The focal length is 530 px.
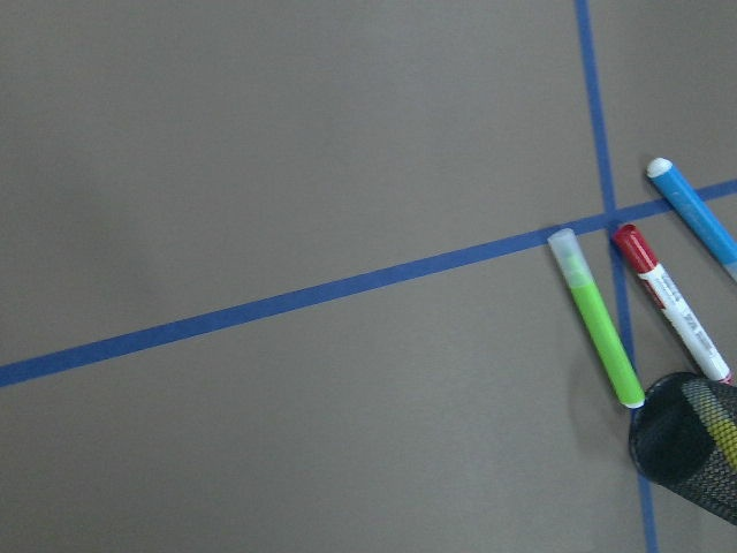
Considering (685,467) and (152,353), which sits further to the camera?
(685,467)

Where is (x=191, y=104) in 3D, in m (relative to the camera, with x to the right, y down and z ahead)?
(-0.089, -0.088, 0.270)

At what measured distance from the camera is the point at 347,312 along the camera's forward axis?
30.3 centimetres

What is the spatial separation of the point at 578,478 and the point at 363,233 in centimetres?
22.4

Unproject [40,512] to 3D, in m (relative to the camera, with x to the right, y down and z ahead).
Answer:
(-0.163, 0.116, 0.264)

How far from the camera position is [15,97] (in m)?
0.247

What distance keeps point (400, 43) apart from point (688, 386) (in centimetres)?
29.4

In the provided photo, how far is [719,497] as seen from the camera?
0.328 m

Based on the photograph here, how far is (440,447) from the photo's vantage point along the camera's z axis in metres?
0.328

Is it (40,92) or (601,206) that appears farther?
(601,206)

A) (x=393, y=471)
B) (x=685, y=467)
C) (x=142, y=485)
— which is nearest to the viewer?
(x=142, y=485)

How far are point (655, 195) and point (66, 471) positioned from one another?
1.285ft

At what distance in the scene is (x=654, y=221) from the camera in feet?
1.200

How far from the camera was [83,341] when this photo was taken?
10.39 inches

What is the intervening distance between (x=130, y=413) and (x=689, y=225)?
0.376m

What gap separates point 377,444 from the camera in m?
0.315

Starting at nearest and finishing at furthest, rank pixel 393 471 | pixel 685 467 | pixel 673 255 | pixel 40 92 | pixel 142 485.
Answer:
pixel 40 92 < pixel 142 485 < pixel 393 471 < pixel 685 467 < pixel 673 255

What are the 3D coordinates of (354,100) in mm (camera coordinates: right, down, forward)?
(-8, -98, 295)

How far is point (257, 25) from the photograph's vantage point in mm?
277

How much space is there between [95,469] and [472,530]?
0.225 meters

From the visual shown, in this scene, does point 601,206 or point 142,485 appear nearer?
point 142,485

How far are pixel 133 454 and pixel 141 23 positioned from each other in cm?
21.6

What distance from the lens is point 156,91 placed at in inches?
10.42
